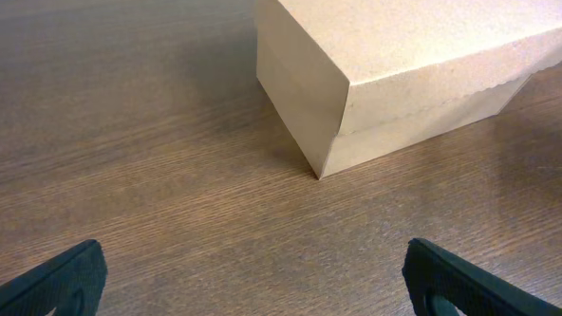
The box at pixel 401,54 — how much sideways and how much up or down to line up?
Move 3.3 inches to the right and 1.6 inches up.
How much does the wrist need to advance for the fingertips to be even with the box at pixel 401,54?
That'd be 4.4 inches.
